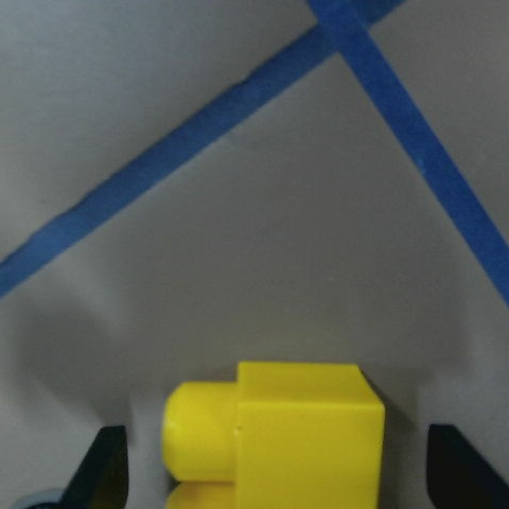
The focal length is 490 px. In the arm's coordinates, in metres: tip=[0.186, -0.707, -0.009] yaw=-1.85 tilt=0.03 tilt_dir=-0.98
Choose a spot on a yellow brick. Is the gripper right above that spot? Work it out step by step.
Yellow brick: at (285, 434)
Spot straight below the gripper: (279, 432)
Error right in the image ≈ -0.001 m
Error up in the image ≈ 0.014 m
Image right, in the arm's axes = (cos(yaw), sin(yaw)) = (cos(-1.85), sin(-1.85)) = (-0.276, -0.961)
Image up, in the arm's axes = (-sin(yaw), cos(yaw)) = (0.961, -0.276)
Move = error right · image right + error up · image up = -0.001 · (-0.276, -0.961) + 0.014 · (0.961, -0.276) = (0.014, -0.003) m
New position = tip + move = (0.186, -0.707) + (0.014, -0.003) = (0.200, -0.710) m
Length of the move = √(0.014² + (-0.003)²) = 0.014 m
Lined up (within 0.02 m)? 0.014 < 0.02, so yes
